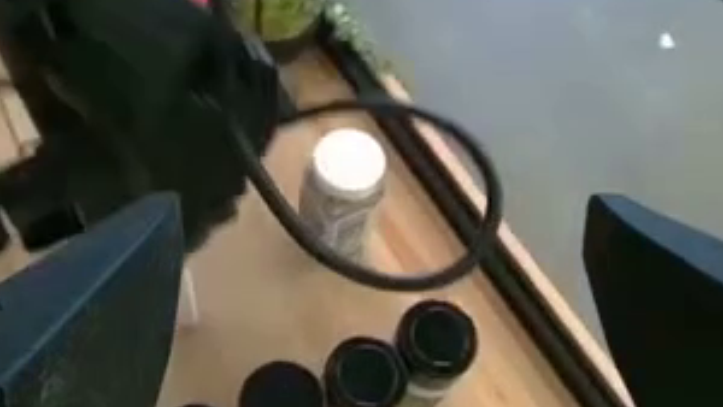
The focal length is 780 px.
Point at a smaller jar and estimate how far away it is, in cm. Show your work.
Pixel: (365, 369)
Edge pixels: (326, 398), (401, 398)
Span in the image = 401 - 326 = 75 px
Real span: about 3.9 cm
Depth = focal length * real span / span in the image = 780 * 3.9 / 75 = 40.6 cm
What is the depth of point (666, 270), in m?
0.085
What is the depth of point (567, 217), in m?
1.573
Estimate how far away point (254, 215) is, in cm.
57.7
